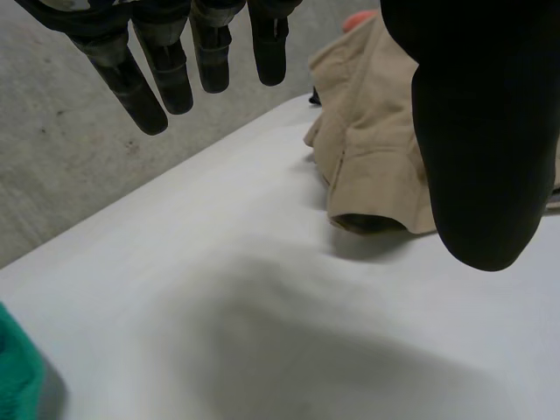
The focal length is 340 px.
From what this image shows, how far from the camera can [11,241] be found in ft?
1.718

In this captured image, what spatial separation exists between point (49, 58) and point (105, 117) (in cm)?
11.4

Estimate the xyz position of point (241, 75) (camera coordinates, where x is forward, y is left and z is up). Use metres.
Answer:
(0.791, 0.092, 0.317)

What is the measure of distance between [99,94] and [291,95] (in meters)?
0.480

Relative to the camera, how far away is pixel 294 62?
904mm

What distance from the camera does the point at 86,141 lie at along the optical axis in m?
0.583

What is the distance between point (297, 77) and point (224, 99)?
9.97 inches

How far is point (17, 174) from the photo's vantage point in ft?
1.711

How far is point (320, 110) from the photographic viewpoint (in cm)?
63.5

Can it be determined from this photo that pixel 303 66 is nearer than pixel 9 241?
No

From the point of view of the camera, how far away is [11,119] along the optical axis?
0.510 meters

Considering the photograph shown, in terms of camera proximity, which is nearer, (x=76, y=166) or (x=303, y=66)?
(x=76, y=166)

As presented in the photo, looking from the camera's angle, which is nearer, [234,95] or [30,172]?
[30,172]

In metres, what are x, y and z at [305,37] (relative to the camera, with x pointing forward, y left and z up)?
(0.921, -0.067, 0.474)

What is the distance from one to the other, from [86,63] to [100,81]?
0.109 ft

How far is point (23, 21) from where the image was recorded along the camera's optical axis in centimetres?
50.8

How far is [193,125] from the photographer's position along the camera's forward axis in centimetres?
71.9

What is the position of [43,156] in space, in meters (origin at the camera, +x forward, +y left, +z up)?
(0.541, 0.378, 0.090)

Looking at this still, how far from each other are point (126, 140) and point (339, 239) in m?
0.511

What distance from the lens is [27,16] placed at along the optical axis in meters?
0.510

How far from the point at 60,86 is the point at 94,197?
18.6 cm
